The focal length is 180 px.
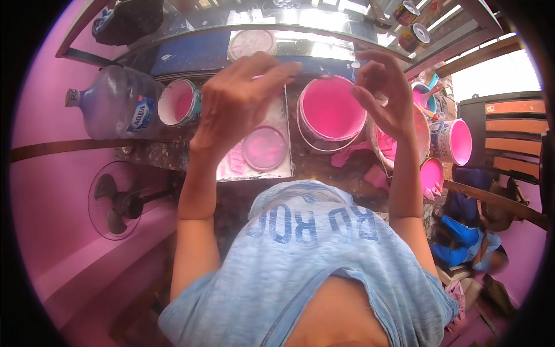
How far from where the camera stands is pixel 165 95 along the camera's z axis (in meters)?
0.464

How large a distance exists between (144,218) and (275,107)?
104.4cm

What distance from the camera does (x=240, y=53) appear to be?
523 mm

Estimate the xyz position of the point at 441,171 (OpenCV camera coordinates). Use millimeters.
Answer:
(588, -12, 458)

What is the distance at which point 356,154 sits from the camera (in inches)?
23.97

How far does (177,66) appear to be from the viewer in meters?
0.549

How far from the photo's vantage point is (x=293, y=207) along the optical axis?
274mm

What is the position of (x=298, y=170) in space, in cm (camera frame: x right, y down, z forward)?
(5.7, -1.3, 64.2)

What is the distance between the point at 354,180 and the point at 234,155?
44.7 cm

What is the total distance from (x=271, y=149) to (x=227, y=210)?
1.003 m

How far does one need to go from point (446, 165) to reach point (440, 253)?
144.5cm

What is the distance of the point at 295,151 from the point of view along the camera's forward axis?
0.628m

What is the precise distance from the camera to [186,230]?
0.257 metres

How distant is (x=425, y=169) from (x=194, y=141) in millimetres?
655

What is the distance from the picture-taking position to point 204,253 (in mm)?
230

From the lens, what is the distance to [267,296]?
0.152 metres

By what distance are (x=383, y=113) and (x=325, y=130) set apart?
35.8 centimetres

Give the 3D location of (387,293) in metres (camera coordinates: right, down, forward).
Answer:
(0.116, 0.131, 0.136)
